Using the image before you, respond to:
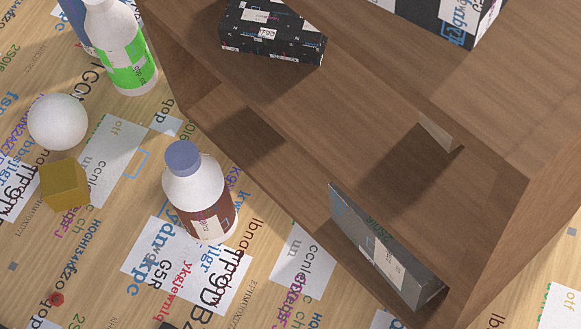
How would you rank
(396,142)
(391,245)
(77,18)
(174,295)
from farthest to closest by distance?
(77,18) > (174,295) > (391,245) > (396,142)

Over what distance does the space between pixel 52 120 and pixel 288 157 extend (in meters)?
0.250

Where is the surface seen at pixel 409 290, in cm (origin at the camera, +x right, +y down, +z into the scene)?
(10.6, 11.2, 63.0)

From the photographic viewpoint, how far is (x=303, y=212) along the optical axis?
718mm

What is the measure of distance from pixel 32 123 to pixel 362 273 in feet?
1.242

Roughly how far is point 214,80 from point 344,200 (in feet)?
0.778

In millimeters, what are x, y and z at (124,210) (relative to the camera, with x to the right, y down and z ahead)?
(-177, 49, 751)

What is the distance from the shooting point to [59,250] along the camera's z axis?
2.413ft

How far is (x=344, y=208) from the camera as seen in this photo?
649 mm

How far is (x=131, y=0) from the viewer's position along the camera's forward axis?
2.898 ft

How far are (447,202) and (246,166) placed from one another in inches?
11.21

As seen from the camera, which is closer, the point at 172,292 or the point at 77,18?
the point at 172,292

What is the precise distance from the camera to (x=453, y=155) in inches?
20.90

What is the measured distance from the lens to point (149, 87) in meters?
0.816

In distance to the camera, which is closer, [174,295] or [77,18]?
[174,295]

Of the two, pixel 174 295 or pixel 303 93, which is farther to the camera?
pixel 174 295

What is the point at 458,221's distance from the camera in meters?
0.506

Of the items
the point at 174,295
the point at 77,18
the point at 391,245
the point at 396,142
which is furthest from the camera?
the point at 77,18

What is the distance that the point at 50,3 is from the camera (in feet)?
2.924

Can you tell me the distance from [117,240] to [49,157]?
0.135 metres

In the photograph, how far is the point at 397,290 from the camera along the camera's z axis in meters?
0.668

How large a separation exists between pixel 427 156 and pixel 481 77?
7.51 inches

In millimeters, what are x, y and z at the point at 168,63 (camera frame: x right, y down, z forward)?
(-122, -101, 705)
